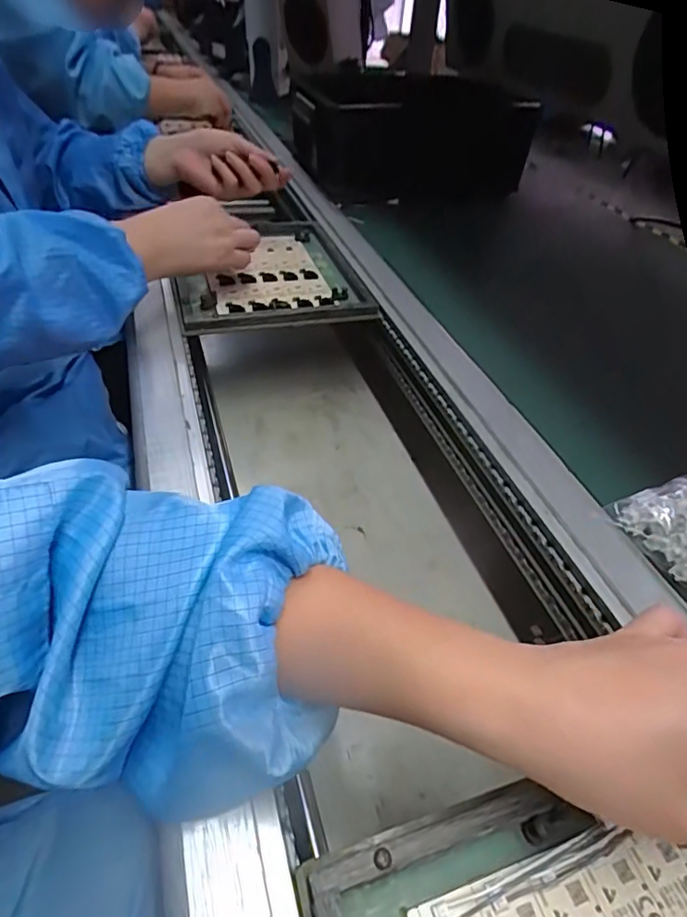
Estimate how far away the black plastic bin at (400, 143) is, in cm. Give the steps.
Edges: (292, 135), (534, 135)
Physical size ≈ 38.1 cm
Size in pixels = 534 - 292 = 242 px
Focal length ≈ 520 px
Depth = focal length · physical size / size in pixels = 520 · 38.1 / 242 = 81.9 cm
